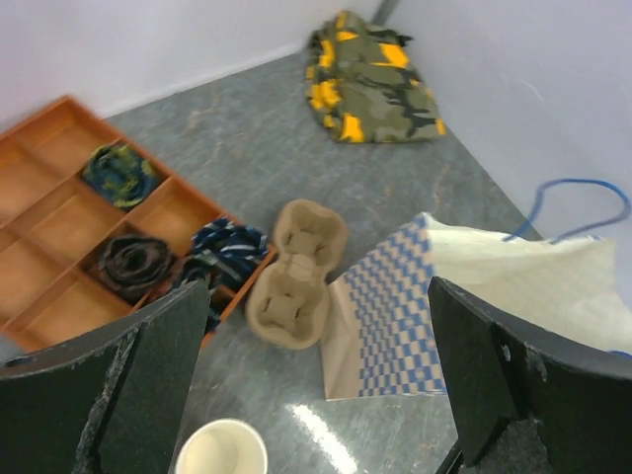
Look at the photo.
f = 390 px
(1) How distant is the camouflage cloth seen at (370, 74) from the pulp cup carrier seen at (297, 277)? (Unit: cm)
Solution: roughly 46.6 cm
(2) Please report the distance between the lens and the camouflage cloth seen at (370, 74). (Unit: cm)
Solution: roughly 76.8 cm
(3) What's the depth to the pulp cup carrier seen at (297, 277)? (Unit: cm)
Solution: roughly 53.2 cm
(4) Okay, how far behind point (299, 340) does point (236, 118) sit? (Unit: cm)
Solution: roughly 15.5 cm
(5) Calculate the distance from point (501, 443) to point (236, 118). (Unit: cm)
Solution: roughly 64.7 cm
